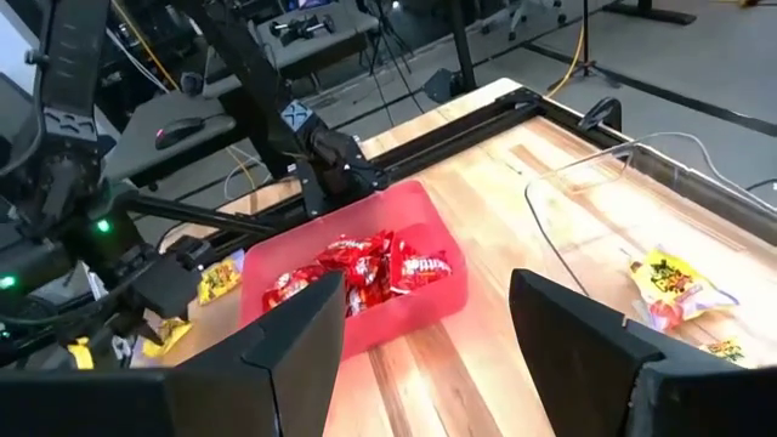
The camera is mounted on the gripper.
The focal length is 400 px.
Which way is the red tray at (397, 210) from the fingertips, left or right, and how far?
1.0 cm left.
tcp to the red tray at (397, 210) along the approach axis, how far
1. 82.7 cm
2. 41.8 cm
2
